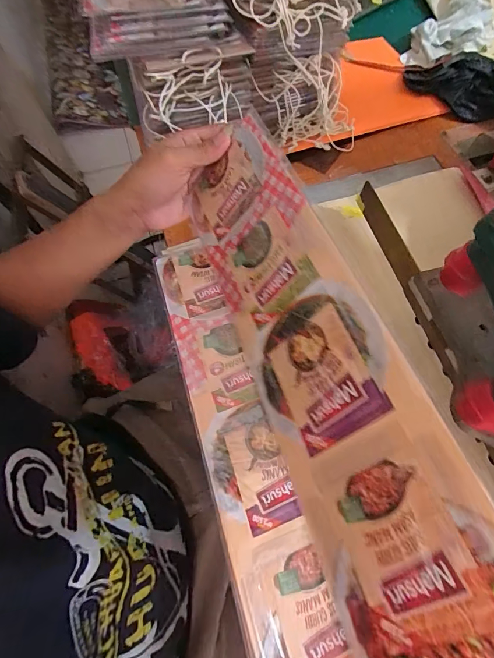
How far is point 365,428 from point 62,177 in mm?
1345

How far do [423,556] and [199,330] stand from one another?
278 mm

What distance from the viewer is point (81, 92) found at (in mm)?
2013

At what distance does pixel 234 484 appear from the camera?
0.346 metres

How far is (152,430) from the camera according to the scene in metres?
0.560

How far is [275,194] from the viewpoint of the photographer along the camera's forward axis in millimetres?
312

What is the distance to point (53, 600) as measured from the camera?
262 millimetres

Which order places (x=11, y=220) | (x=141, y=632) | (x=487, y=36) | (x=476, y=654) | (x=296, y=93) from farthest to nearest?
1. (x=11, y=220)
2. (x=487, y=36)
3. (x=296, y=93)
4. (x=141, y=632)
5. (x=476, y=654)

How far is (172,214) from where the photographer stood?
1.301 feet

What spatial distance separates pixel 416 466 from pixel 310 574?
16.4 cm

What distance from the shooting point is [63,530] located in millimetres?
296

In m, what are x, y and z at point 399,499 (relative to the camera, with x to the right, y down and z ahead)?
(0.092, 0.100, 0.217)

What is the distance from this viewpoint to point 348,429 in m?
0.246

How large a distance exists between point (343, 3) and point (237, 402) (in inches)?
18.57

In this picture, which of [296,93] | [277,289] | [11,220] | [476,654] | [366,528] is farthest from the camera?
[11,220]

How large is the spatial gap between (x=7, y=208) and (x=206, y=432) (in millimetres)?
970

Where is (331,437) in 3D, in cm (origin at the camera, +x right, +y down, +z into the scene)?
(6.1, 7.4, 25.6)

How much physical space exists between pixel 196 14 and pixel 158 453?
1.776 feet

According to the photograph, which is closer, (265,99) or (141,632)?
(141,632)

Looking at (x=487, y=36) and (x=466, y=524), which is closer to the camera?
(x=466, y=524)

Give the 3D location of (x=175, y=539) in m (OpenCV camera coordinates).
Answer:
(-0.075, 0.230, 0.443)

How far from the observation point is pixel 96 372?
1.263 metres

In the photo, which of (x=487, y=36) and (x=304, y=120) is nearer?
(x=304, y=120)
